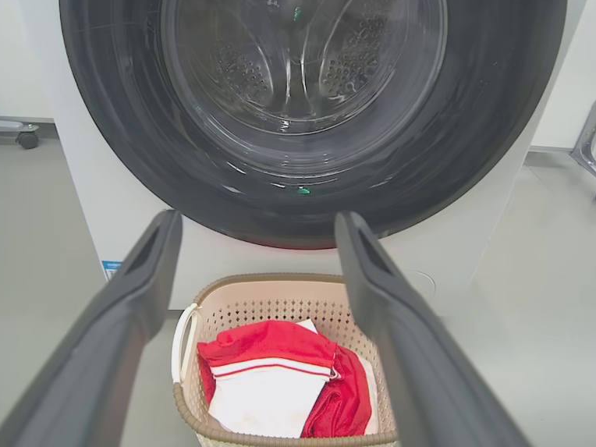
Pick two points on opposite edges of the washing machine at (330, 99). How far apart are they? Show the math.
True span ≈ 52.7 cm
Opposite edges: (50, 99), (544, 99)
Span in the image = 544 - 50 = 494 px
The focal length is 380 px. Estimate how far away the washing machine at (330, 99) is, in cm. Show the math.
Distance = focal length · true span / span in the image = 380 · 52.7 / 494 = 40.5 cm
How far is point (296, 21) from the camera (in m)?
0.424
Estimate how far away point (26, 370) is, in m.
0.561
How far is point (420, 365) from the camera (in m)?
0.062
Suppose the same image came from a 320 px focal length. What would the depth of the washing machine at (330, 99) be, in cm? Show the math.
Distance = focal length · true span / span in the image = 320 · 52.7 / 494 = 34.1 cm
